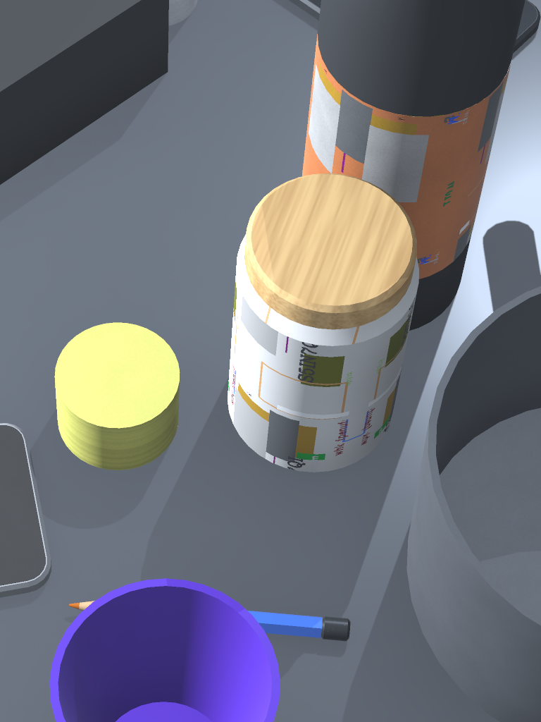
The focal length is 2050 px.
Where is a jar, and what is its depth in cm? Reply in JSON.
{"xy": [320, 321], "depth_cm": 76.6}
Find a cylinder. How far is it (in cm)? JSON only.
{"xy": [117, 395], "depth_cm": 83.7}
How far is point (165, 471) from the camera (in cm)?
85.9
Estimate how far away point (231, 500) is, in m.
0.853
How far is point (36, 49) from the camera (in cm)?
89.8
